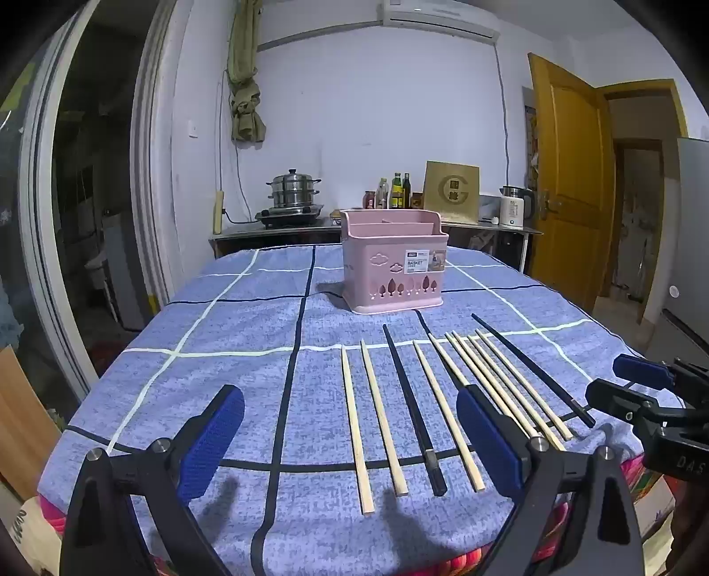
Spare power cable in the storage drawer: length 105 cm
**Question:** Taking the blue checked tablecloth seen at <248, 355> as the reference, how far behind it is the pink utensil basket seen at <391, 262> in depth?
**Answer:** 7.3 cm

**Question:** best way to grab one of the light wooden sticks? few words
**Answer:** Pinch gently across the middle.

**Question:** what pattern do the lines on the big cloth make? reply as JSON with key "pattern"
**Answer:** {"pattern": "checked grid"}

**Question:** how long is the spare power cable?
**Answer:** The spare power cable is 105 cm long.

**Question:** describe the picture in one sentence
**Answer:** Robot gripper fingers reach over a cloth-covered table with light and dark chopsticks laid out in front of a pink plastic holder, with a white-walled room behind.

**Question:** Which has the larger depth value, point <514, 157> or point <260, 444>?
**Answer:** Point <514, 157>

